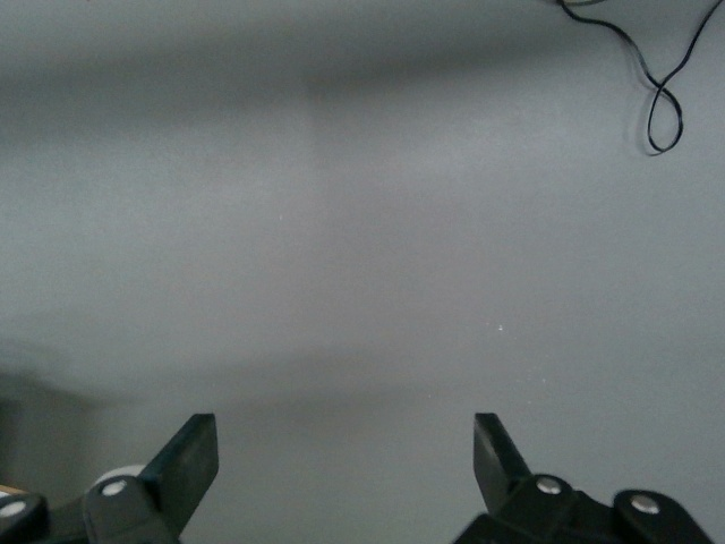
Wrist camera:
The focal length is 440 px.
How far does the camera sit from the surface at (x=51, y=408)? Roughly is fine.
About 618 mm from the camera.

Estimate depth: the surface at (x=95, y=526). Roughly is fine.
Roughly 92 mm.

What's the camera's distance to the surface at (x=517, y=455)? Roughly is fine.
Roughly 122 mm.

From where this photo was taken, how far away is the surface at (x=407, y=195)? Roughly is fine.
That's 539 mm.

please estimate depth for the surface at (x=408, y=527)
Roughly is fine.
It's 602 mm away.

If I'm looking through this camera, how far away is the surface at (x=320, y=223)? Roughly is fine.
552 mm.

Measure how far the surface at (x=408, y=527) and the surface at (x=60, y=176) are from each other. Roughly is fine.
Close to 664 mm.

